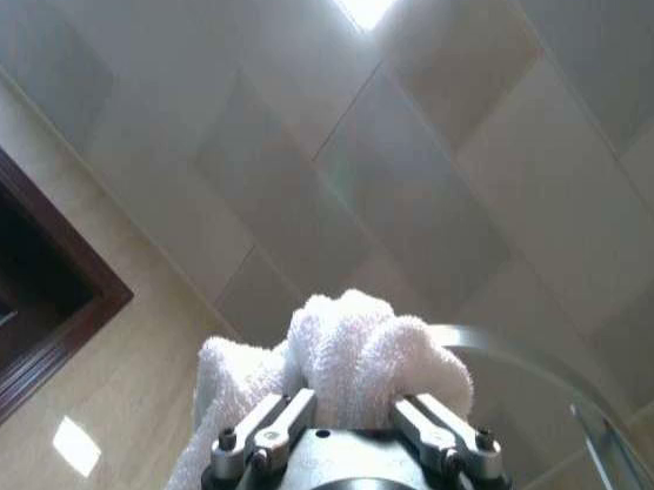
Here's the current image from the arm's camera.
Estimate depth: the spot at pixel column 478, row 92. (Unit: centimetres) 105.7cm or so.
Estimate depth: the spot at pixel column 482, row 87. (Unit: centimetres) 105.1cm or so.
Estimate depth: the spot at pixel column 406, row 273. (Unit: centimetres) 122.9cm or so.
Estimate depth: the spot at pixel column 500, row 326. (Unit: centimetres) 121.4cm or so.
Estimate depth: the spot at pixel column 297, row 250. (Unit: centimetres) 127.3cm or so.
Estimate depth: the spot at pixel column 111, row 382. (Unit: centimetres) 100.5cm or so.
